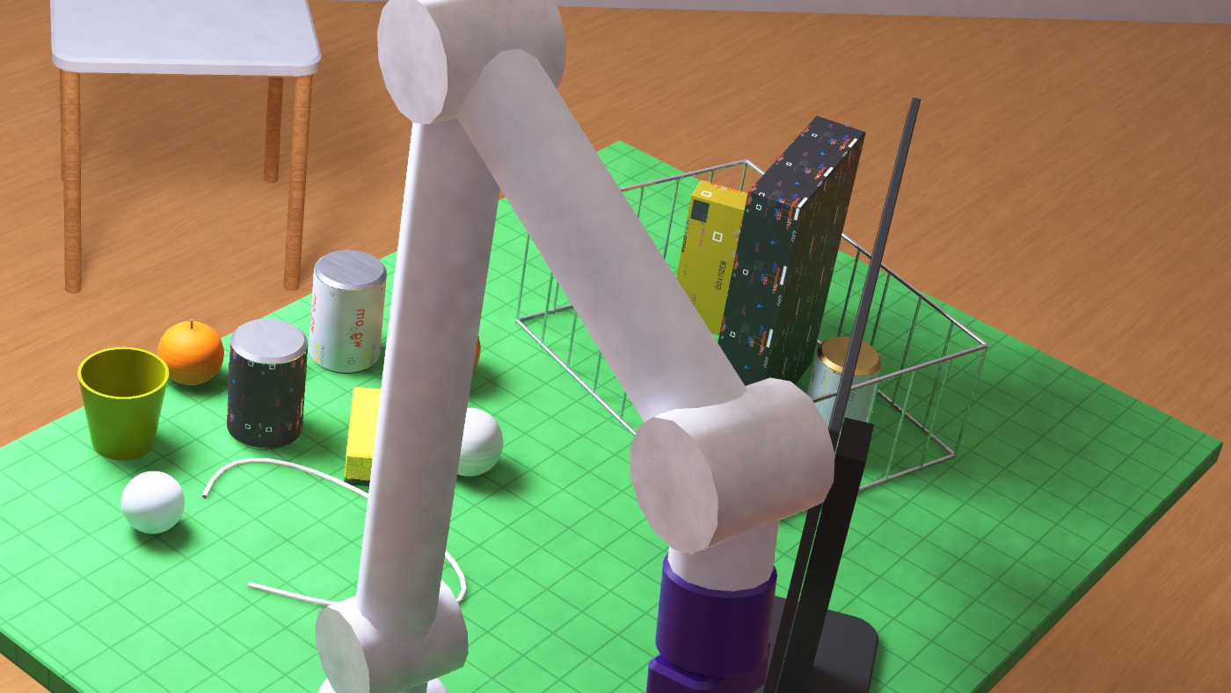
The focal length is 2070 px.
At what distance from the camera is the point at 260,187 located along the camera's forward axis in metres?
3.990

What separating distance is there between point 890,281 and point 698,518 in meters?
1.265

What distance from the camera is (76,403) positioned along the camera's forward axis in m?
3.355

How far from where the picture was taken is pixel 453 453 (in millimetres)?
1533

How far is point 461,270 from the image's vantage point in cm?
142.4

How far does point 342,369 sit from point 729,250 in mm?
438

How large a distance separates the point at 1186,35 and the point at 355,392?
145.46 inches

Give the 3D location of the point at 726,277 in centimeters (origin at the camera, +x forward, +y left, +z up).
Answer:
(225.7, -12.2, 7.5)

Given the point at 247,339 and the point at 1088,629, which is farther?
the point at 1088,629

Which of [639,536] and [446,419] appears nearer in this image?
[446,419]

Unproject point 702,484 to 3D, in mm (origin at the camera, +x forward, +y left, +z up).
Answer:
(1212, -51, -81)

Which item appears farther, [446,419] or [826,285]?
[826,285]

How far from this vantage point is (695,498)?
122.2cm

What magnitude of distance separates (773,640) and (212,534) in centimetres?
52.4

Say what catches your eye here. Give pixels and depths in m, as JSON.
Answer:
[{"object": "ball", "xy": [153, 502], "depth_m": 1.859}, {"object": "cup", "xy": [123, 400], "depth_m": 1.921}]

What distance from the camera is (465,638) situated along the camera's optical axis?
166.2cm

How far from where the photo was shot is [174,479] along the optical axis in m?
1.887

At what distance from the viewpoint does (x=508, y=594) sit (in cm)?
189.3
